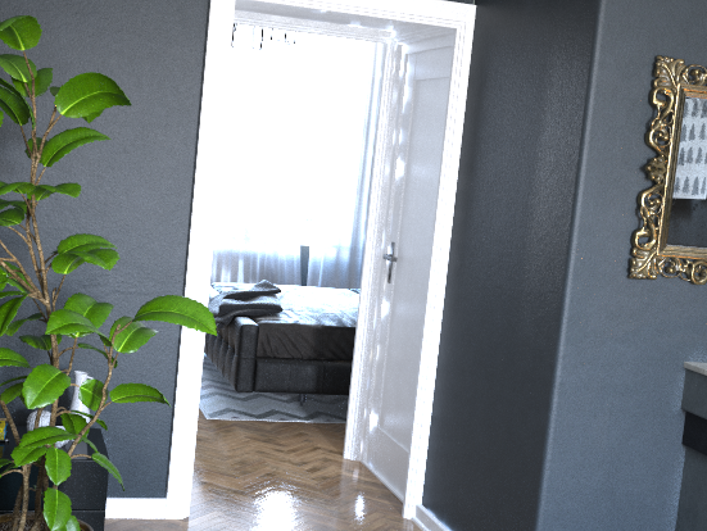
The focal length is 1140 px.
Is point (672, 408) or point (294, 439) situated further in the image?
point (294, 439)

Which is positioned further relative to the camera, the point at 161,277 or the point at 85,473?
the point at 161,277

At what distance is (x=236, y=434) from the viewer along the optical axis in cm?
627

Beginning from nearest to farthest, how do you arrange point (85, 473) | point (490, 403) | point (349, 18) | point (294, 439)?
1. point (85, 473)
2. point (490, 403)
3. point (349, 18)
4. point (294, 439)

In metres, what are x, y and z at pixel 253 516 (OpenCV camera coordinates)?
(-0.43, 1.08, 4.91)

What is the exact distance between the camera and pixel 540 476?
4.01 metres

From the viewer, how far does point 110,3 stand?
448 cm

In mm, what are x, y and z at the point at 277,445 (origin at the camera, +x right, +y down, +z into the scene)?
(-408, 970, 6117)

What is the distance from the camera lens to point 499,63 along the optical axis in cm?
460

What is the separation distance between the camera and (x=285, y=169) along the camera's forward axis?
9.42m

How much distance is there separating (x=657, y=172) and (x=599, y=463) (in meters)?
1.05

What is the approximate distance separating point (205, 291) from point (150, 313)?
131cm

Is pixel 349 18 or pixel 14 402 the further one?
pixel 349 18

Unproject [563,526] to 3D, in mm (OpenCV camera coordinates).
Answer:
(746, 926, 4040)

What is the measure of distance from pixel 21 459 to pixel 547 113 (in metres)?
2.18

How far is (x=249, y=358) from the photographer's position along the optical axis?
6.60 meters

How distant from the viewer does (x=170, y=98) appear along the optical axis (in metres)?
4.59

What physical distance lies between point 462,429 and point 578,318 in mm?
948

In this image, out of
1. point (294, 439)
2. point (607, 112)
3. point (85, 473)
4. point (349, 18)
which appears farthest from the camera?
point (294, 439)

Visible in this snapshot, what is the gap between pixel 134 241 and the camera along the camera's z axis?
15.1 feet

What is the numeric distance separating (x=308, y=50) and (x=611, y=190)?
5.78 metres

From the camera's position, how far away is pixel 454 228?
4.93 meters

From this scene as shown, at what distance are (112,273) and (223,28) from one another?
3.57 feet
